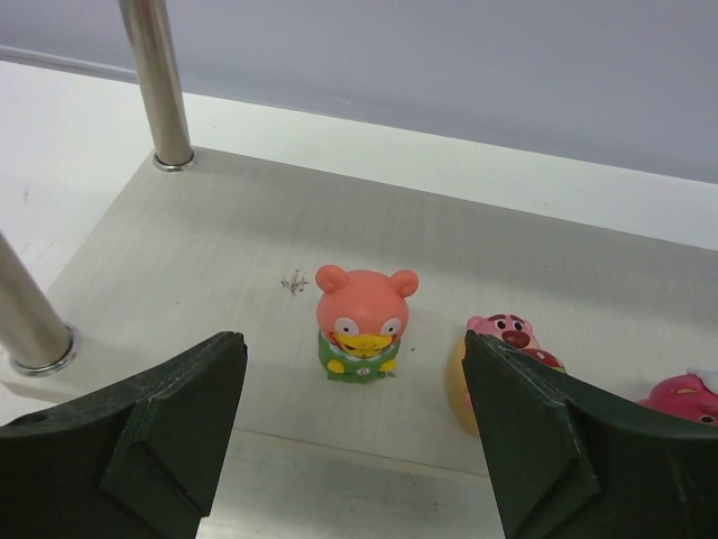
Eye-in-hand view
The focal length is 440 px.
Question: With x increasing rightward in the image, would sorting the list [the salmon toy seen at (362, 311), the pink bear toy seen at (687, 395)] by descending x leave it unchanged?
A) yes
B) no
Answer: B)

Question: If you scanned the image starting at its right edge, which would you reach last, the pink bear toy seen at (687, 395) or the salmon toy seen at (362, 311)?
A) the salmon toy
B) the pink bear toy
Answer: A)

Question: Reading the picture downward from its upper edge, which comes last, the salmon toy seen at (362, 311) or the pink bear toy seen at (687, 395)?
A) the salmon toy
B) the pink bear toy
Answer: B)

